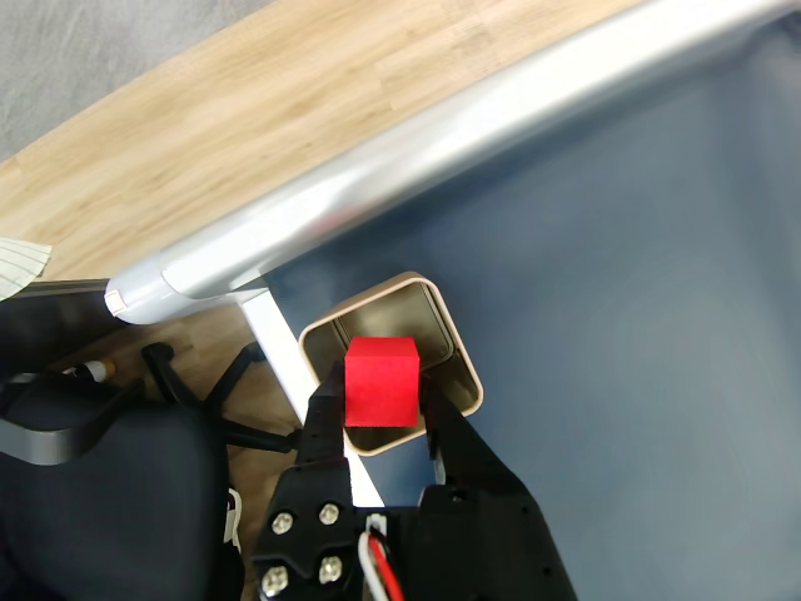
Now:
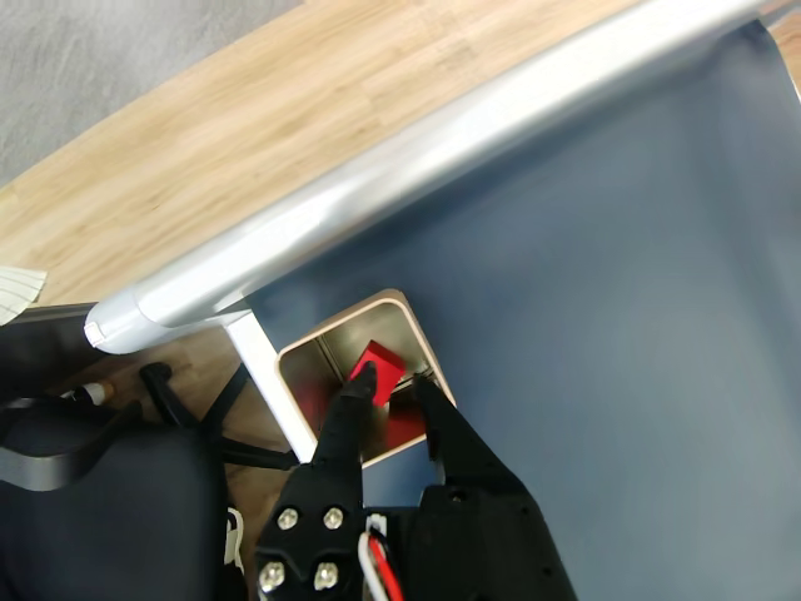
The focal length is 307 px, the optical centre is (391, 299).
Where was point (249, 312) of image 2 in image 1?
[265, 290]
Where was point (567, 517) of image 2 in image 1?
[575, 507]
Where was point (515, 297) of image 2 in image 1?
[535, 285]
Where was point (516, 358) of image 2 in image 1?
[533, 348]
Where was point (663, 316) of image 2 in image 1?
[685, 310]
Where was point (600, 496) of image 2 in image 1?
[608, 487]
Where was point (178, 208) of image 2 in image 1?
[183, 188]
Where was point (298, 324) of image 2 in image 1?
[316, 305]
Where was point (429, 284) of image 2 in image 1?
[449, 270]
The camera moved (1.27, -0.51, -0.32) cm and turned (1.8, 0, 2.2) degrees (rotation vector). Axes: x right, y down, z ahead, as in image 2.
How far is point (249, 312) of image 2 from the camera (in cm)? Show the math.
Match in image 1: (265, 290)
Lens distortion: small
Without the rotation = (265, 290) rotated by (-1.8, 0, -2.2) degrees = (265, 304)
Disparity in x = 265 - 249 = 16 px
Pixels from centre = 265 - 391 = -126 px
Depth = (focal length * move right - pixels from centre * move ahead) / disparity = (307 * 1.27 - (-126) * (-0.32)) / 16 = (389.89 - 40.32) / 16 = 349.57 / 16 = 21.8 cm
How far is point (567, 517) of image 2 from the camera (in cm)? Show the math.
Match in image 1: (575, 507)
Lens distortion: small
Without the rotation = (575, 507) rotated by (-1.8, 0, -2.2) degrees = (587, 514)
Disparity in x = 587 - 567 = 20 px
Pixels from centre = 587 - 391 = 196 px
Depth = (focal length * move right - pixels from centre * move ahead) / disparity = (307 * 1.27 - 196 * (-0.32)) / 20 = (389.89 - (-62.72)) / 20 = 452.61 / 20 = 22.6 cm
